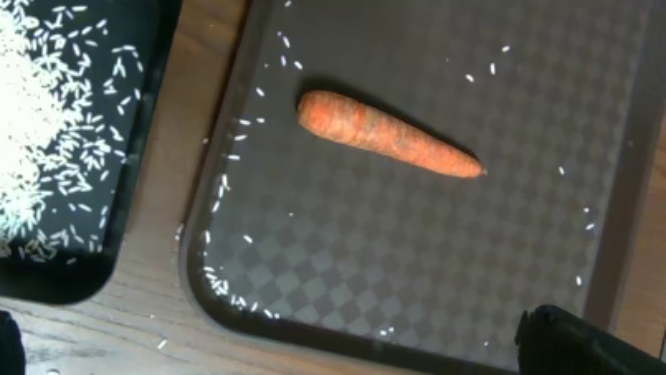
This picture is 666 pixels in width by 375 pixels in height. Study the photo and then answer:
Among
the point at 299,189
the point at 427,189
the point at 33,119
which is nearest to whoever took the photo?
the point at 33,119

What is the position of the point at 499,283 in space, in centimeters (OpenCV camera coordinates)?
(11.0, 6.3, 38.1)

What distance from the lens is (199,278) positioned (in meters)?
0.31

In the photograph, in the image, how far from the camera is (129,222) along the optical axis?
29.8 centimetres

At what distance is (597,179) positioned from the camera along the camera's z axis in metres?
0.40

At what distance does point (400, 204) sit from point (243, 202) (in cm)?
10.2

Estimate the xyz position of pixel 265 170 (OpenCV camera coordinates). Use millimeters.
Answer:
(-41, -10, 321)

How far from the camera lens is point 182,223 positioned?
308 millimetres

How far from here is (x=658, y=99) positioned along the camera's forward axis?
16.26 inches

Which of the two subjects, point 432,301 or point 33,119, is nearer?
point 33,119

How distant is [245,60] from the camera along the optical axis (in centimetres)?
31.2

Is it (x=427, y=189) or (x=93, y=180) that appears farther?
(x=427, y=189)

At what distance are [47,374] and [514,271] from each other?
0.983 feet

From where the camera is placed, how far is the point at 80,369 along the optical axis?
29.3 centimetres

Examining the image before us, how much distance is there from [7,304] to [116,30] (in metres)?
0.16

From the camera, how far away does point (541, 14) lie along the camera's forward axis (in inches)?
15.05

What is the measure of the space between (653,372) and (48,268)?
0.29m

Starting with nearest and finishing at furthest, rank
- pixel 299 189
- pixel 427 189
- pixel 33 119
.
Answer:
pixel 33 119 → pixel 299 189 → pixel 427 189

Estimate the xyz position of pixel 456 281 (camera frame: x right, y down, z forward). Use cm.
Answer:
(8.0, 6.1, 37.0)

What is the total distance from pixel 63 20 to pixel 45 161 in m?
0.08

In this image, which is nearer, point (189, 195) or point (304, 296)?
point (189, 195)

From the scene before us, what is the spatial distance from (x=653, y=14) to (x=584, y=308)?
8.68 inches

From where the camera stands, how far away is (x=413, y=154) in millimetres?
336
